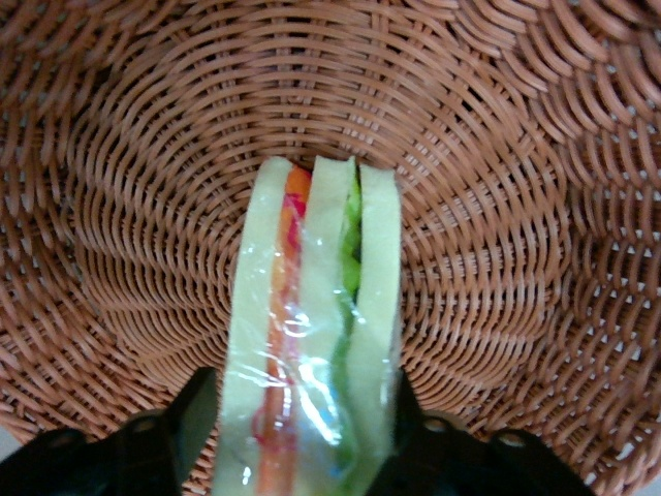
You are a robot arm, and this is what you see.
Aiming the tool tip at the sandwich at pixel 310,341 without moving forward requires 0.5 centimeters right and 3.2 centimeters up.
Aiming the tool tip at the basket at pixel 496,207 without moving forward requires 7.4 centimeters right and 7.1 centimeters up.
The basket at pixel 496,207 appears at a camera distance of 15.1 centimeters.
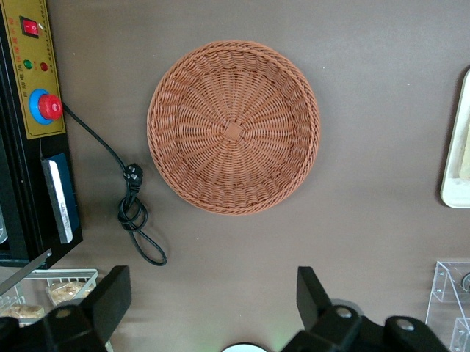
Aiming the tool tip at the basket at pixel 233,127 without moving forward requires 0.9 centimeters right and 8.7 centimeters up.
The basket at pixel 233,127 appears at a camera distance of 51.6 centimeters.
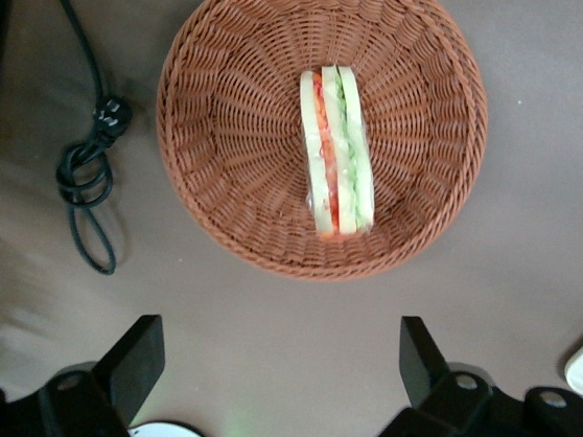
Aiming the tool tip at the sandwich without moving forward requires 3.1 centimeters right and 5.7 centimeters up.
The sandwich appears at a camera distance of 32.6 centimeters.
